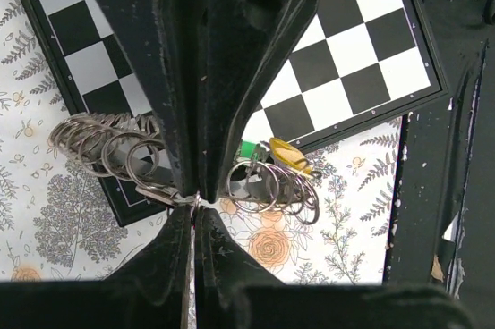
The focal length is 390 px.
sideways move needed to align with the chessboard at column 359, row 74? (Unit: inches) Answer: right: 5.4in
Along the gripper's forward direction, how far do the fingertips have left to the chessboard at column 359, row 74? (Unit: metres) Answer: approximately 0.194m
